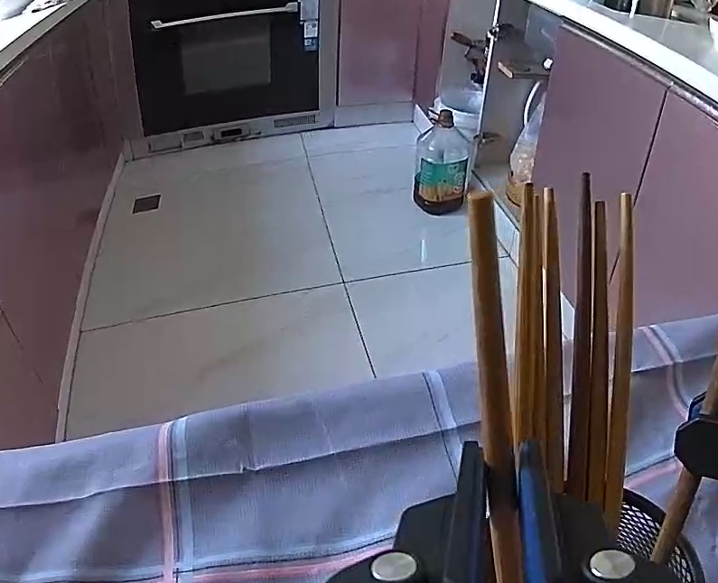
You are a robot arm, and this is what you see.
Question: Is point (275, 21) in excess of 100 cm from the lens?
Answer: Yes

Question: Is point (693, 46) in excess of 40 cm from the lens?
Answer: Yes

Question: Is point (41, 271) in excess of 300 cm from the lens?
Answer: No

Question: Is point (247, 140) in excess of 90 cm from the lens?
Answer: Yes

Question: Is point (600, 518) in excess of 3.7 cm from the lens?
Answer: Yes

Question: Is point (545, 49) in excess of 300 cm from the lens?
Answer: No

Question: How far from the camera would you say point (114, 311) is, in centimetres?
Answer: Approximately 152 cm

